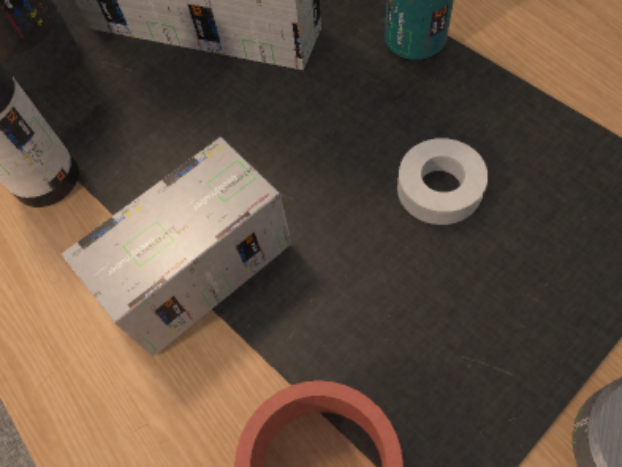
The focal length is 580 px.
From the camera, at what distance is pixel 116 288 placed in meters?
0.346

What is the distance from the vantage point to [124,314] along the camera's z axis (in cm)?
33.8

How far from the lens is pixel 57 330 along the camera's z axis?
1.365 ft

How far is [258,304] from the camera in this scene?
1.348ft

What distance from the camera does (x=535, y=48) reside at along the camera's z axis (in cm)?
51.0

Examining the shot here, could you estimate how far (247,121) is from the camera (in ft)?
1.613

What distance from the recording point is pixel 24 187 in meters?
0.440

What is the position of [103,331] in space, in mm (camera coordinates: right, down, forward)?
(-151, 72, 413)

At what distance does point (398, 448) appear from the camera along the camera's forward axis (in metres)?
0.312

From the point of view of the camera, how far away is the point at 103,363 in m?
0.401
